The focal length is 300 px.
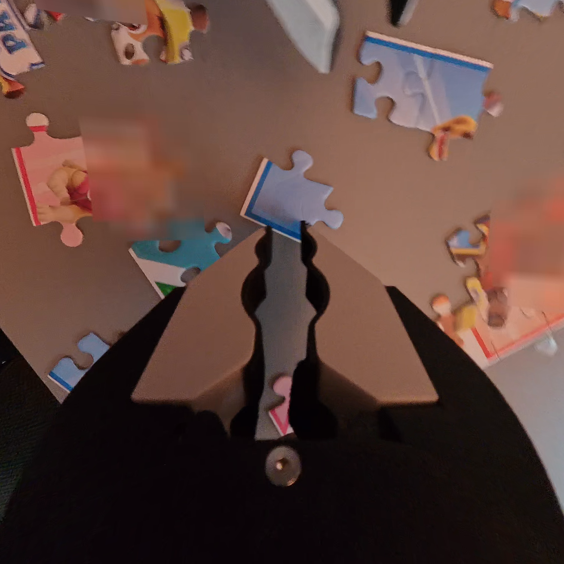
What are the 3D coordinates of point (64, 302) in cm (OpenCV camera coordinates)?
(-11.3, 0.9, 15.9)

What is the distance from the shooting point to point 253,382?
0.075 m

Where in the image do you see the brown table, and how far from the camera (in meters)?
[238, 100], 0.142 meters

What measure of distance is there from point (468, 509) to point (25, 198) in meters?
0.199

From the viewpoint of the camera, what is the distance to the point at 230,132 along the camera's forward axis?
0.477ft

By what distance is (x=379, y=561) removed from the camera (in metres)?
0.043

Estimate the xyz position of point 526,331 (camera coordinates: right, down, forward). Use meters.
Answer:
(0.141, 0.027, 0.175)

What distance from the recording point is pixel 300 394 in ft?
0.578

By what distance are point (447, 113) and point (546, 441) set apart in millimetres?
203

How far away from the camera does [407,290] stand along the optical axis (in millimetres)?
167

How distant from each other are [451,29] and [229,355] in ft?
0.611

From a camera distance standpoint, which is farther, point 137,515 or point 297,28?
point 297,28

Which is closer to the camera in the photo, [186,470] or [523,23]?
[186,470]

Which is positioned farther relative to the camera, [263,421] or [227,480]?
[263,421]

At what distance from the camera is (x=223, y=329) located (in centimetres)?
8.1

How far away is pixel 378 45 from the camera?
0.139 meters

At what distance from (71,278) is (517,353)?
25.0 centimetres

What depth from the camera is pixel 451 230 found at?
16.1 centimetres
